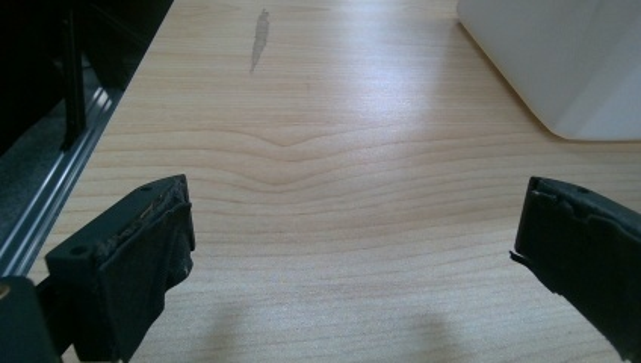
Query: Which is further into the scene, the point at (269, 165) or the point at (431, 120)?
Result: Looks like the point at (431, 120).
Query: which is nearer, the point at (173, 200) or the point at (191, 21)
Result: The point at (173, 200) is in front.
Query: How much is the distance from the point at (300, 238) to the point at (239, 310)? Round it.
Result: Close to 4 cm.
